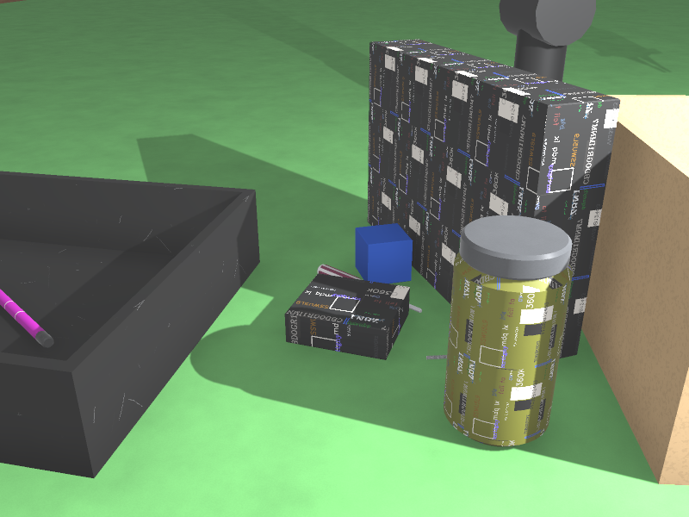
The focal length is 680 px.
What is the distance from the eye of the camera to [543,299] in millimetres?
370

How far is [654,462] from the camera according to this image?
1.306ft

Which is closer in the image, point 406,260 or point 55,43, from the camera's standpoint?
point 406,260

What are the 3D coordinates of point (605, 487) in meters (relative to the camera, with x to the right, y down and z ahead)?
(0.151, 0.132, 0.389)

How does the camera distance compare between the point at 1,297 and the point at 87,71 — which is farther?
the point at 87,71

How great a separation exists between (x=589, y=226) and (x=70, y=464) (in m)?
0.36

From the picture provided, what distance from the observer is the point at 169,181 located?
2.896 feet

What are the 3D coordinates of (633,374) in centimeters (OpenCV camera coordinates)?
(18.5, 7.4, 43.3)

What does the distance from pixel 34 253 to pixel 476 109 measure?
0.46 metres

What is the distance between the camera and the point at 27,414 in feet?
1.27

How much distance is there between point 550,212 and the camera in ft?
1.47

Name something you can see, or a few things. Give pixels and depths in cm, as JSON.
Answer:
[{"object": "cube", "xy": [383, 253], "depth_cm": 60.4}, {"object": "jar", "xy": [506, 328], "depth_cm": 37.8}, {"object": "box", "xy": [484, 156], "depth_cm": 49.3}]

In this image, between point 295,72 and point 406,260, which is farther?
point 295,72

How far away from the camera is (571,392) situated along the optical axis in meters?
0.47

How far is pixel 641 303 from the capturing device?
42.3cm

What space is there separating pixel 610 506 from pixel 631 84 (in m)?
1.28

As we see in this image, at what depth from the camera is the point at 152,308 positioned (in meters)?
0.45

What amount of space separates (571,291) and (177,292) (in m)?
0.28
